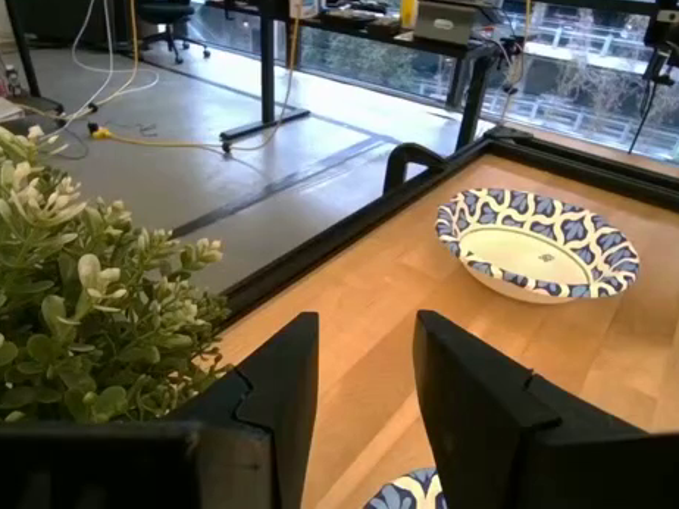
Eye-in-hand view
Q: If a tag for the gripper must sit beside it facing away from the plant at (31, 315), should it go on the gripper's left or right side?
A: Right
Q: In the camera view, which side of the plant at (31, 315), left or right, faces away from the gripper?
A: Left
